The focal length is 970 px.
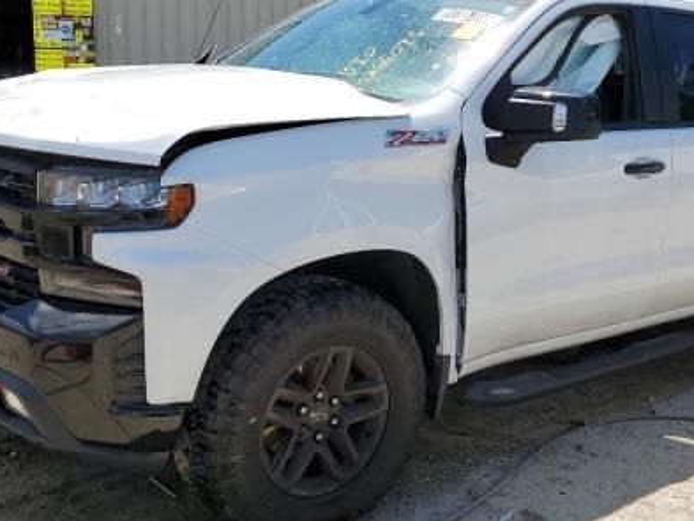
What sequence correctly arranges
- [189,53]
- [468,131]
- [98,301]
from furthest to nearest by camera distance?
[189,53]
[468,131]
[98,301]

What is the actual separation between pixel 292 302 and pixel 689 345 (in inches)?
96.3

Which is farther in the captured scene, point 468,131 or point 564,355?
point 564,355

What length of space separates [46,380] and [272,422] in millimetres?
734

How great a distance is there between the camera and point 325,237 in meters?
3.10

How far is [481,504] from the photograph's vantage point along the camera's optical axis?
12.1 ft

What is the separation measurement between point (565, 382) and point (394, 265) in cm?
108

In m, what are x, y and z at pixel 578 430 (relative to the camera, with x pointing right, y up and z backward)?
(1.06, -0.78, -4.39)

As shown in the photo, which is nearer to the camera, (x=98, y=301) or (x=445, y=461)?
(x=98, y=301)

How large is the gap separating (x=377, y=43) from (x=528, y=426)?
1.87 meters

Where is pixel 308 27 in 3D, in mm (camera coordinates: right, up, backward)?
(-178, 1071, -4454)

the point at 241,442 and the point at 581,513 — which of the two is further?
the point at 581,513

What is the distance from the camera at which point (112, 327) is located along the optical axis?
109 inches

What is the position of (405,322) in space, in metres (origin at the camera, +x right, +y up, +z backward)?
(0.21, -0.22, -3.40)

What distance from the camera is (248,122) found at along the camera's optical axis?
2.94 m

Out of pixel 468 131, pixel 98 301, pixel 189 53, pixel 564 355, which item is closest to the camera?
pixel 98 301

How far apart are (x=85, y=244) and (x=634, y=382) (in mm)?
3267

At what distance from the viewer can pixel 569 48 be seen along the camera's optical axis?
3.96 metres

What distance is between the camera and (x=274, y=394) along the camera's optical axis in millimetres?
3087

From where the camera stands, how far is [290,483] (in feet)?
10.7

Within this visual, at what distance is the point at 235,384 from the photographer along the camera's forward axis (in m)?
2.99

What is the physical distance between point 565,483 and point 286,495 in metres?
1.27

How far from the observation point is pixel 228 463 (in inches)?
119
